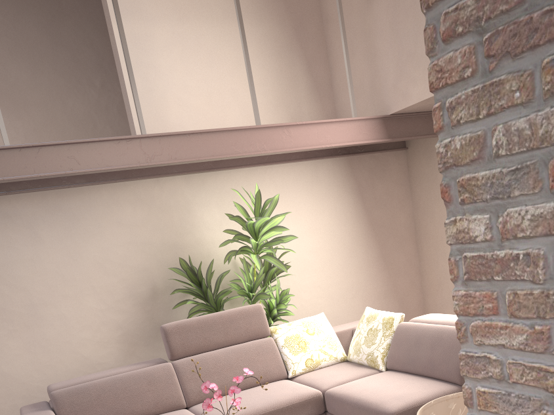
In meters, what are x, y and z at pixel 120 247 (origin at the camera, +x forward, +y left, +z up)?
(4.99, 1.26, -0.33)

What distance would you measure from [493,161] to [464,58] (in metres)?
0.21

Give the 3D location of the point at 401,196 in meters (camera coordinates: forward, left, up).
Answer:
(6.21, -1.26, 0.11)

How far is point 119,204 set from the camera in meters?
5.04

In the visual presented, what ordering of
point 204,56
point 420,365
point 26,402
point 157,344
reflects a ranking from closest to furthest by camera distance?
point 420,365 < point 26,402 < point 157,344 < point 204,56

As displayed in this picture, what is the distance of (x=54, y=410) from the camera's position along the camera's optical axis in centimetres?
368

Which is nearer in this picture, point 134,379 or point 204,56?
point 134,379

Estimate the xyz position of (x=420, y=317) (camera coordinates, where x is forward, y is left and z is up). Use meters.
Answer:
(4.08, -1.00, -0.74)

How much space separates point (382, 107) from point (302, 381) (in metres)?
2.52

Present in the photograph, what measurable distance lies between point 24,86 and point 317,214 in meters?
3.22

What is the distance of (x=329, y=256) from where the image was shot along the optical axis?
228 inches

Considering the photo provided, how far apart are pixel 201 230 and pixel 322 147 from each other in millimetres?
1234

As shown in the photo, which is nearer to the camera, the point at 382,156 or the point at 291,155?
the point at 291,155

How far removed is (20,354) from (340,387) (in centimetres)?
253

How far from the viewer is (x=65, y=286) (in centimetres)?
478

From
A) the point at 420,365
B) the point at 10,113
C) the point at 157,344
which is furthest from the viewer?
the point at 10,113

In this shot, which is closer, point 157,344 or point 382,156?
point 157,344

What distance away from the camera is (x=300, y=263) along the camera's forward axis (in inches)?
222

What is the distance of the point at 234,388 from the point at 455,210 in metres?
1.64

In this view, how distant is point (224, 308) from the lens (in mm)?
5291

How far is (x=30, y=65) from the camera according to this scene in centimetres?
668

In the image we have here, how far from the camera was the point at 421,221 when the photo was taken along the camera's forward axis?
6.14 meters

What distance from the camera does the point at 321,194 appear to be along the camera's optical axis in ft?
19.1
